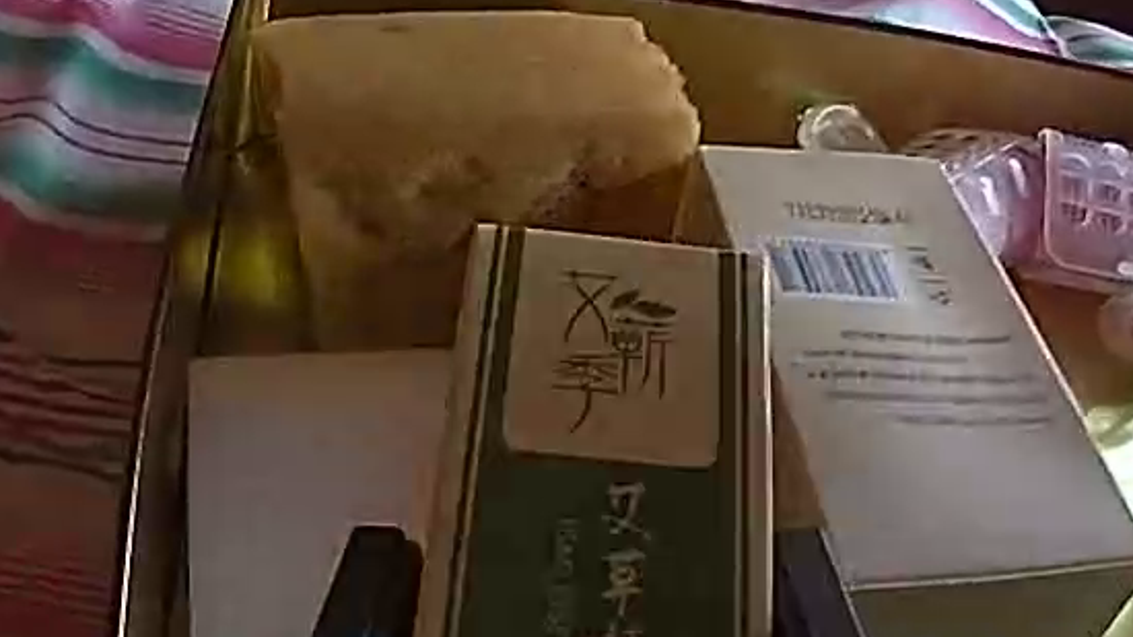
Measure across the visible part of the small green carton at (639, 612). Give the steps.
Real span ~ 2.9 cm
Edges: (425, 589), (767, 627)
Span in pixels = sqrt((767 - 425)**2 + (627 - 589)**2) = 344 px
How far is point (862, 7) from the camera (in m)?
0.426
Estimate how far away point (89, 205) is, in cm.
26.6
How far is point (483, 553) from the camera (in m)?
0.106
